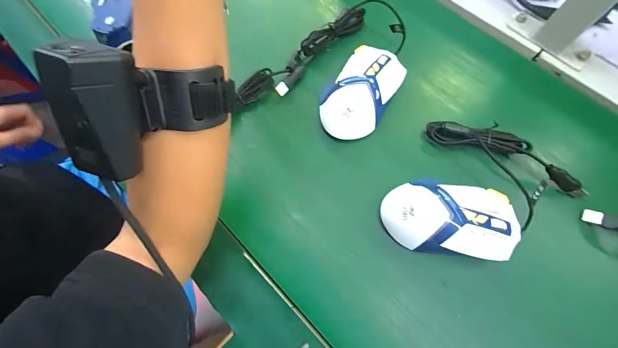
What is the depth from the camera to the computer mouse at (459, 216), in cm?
27.2
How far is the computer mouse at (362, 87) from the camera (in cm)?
32.3
